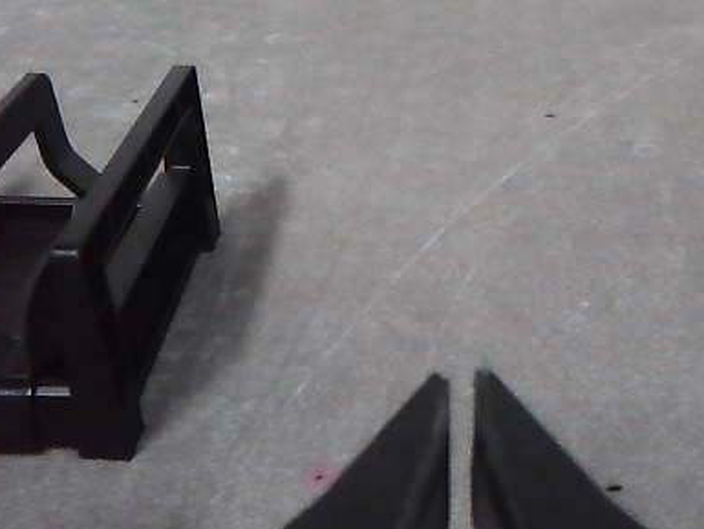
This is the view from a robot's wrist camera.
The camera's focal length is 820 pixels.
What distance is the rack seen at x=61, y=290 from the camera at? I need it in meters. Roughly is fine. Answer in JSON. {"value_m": 0.23}
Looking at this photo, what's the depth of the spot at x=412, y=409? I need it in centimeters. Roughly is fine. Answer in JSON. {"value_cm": 11}
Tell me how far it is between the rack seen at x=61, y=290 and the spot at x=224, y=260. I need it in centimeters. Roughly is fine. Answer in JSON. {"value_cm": 12}
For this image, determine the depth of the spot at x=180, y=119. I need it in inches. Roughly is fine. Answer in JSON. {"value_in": 12}
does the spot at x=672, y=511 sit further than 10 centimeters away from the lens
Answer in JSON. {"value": true}
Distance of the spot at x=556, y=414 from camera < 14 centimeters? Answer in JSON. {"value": false}
